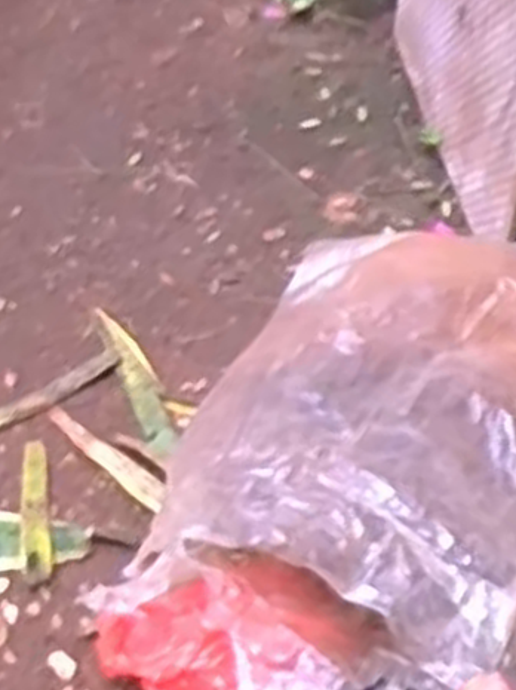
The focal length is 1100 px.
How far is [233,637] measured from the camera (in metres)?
0.688

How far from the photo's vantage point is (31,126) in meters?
1.180

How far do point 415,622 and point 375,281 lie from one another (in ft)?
0.988

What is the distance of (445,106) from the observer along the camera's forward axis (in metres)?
1.058

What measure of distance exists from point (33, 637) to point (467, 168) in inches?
21.97

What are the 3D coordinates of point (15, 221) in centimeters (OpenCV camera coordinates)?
(-24.0, -12.2, 107.4)

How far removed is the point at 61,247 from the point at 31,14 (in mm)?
439

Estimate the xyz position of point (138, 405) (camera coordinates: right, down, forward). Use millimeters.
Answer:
(-97, 49, 892)

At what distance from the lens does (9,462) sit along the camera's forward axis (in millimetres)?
862

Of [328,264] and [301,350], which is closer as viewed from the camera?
[301,350]

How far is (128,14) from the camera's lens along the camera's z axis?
132.0 centimetres

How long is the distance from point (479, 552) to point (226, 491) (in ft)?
0.436

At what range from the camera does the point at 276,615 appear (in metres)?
0.711

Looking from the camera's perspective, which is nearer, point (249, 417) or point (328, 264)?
point (249, 417)

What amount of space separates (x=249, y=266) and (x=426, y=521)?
0.469 metres

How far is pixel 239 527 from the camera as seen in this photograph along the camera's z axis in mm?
551

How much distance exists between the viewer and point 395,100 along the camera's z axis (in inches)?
45.84

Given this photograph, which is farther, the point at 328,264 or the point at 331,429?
the point at 328,264

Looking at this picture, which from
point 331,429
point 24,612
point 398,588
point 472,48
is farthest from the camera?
point 472,48

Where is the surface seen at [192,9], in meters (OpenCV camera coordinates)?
(-0.080, -0.408, 1.317)

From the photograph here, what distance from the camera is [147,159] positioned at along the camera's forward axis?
3.681ft

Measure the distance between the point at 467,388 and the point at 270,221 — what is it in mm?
412

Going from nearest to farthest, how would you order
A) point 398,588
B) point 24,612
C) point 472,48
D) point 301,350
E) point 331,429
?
1. point 398,588
2. point 331,429
3. point 301,350
4. point 24,612
5. point 472,48
